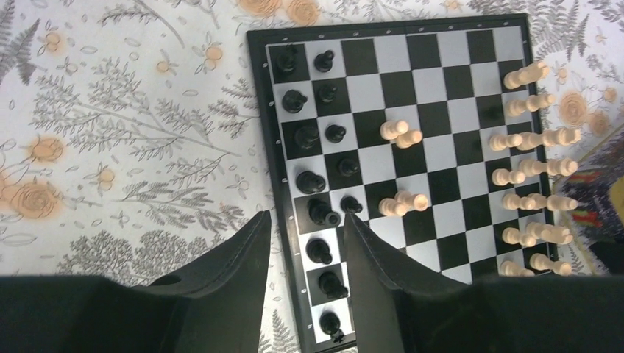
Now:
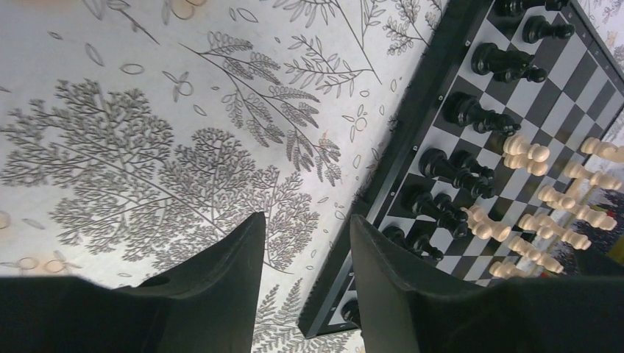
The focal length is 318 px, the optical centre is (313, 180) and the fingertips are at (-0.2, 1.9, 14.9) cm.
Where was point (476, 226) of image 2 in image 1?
[391, 207]
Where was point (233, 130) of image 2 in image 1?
[161, 227]
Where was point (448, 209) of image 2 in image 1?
[359, 208]
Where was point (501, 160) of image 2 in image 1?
[393, 146]
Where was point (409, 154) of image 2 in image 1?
[283, 186]
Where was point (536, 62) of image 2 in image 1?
[352, 73]
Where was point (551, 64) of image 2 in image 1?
[372, 65]
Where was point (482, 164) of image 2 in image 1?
[368, 160]
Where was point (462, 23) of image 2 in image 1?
[265, 95]
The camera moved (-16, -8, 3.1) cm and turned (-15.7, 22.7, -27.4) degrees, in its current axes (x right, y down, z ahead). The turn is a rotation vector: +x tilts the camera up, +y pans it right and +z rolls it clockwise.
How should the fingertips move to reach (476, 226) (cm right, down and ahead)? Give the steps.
Same point in image 1: (391, 207)
Lens distortion: small
Without the rotation = (391, 207) rotated by (15.7, -22.7, 27.4) degrees = (267, 124)
Parallax in x = 267 − 476 = -209 px
Pixels from centre = 267 − 313 = -46 px
Depth = (focal length × move right − pixels from centre × move ahead) ÷ parallax = (318 × (-16) − (-46) × 3.1) ÷ (-209) = (-5088 − (-142.6)) ÷ (-209) = -4945.4 ÷ (-209) = 23.7 cm
Right of the camera ≈ 12.3 cm
Down from the camera ≈ 3.5 cm
From the fingertips = (right, down, depth) − fingertips = (12.3, 3.5, 23.7) − (-0.2, 1.9, 14.9) = (12.5, 1.6, 8.8) cm
If I closed now, would that point be between the fingertips? no
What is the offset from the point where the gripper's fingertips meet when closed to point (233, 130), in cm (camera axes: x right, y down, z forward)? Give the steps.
Same point in image 1: (161, 227)
Lens distortion: small
Without the rotation = (161, 227) rotated by (15.7, -22.7, 27.4) degrees = (-31, -2)
Parallax in x = -31 − 233 = -264 px
Pixels from centre = -31 − 313 = -344 px
Depth = (focal length × move right − pixels from centre × move ahead) ÷ parallax = (318 × (-16) − (-344) × 3.1) ÷ (-264) = (-5088 − (-1066.4)) ÷ (-264) = -4021.6 ÷ (-264) = 15.2 cm
Right of the camera = (x − centre x) × depth ÷ focal length = (233 − 313) × 15.2 ÷ 318 = -3.8 cm
Down from the camera = (y − centre y) × depth ÷ focal length = (130 − 180) × 15.2 ÷ 318 = -2.4 cm
From the fingertips = (right, down, depth) − fingertips = (-3.8, -2.4, 15.2) − (-0.2, 1.9, 14.9) = (-3.6, -4.3, 0.3) cm
If I closed now, would that point be between the fingertips? no
